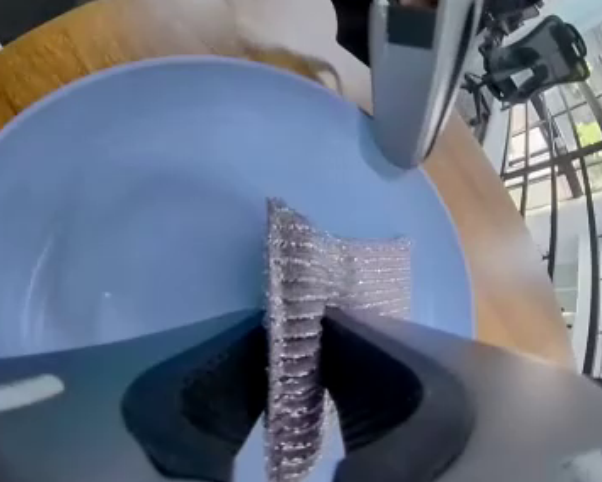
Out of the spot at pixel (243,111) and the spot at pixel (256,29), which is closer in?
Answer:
The spot at pixel (243,111)
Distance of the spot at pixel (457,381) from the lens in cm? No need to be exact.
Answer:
5 cm
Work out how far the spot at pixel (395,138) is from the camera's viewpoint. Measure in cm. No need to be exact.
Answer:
11 cm
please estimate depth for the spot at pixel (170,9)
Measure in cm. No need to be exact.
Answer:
11 cm
